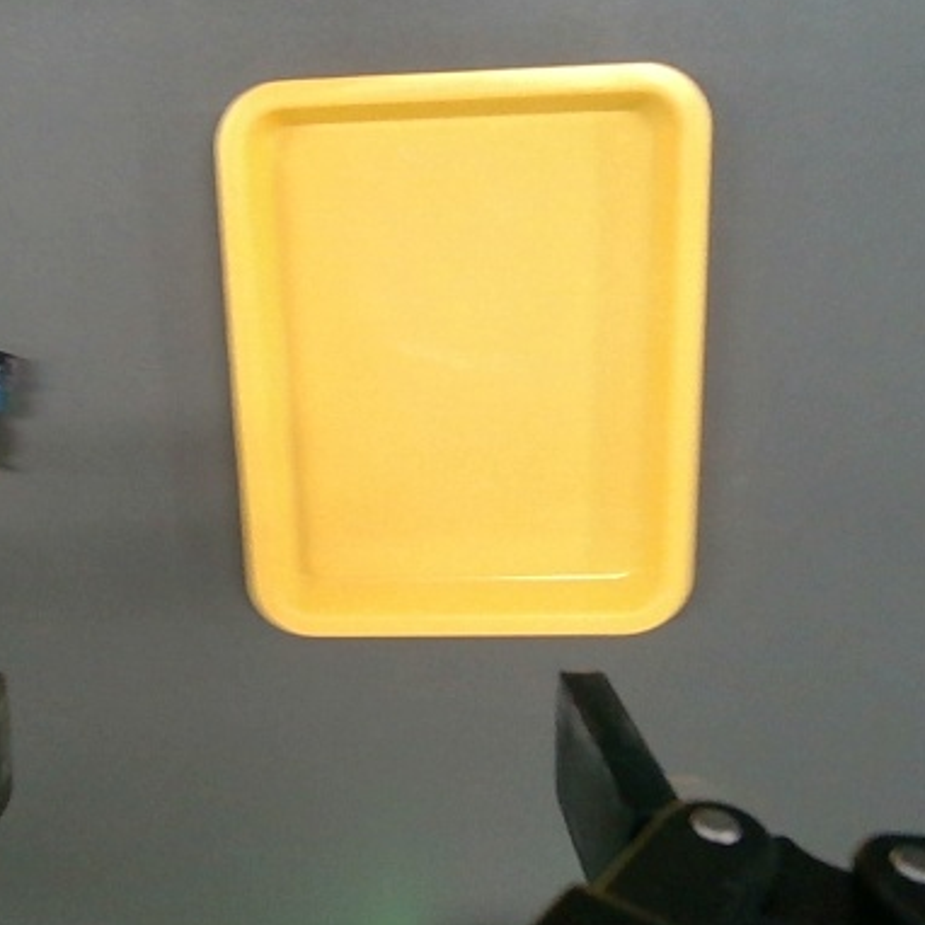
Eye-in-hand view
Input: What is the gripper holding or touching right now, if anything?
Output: Nothing that can be seen
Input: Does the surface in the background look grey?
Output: Yes, it does.
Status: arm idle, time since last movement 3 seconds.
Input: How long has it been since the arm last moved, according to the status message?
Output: 3 seconds
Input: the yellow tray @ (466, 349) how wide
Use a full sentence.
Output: The span of the yellow tray @ (466, 349) from edge to edge is 26.8 centimeters.
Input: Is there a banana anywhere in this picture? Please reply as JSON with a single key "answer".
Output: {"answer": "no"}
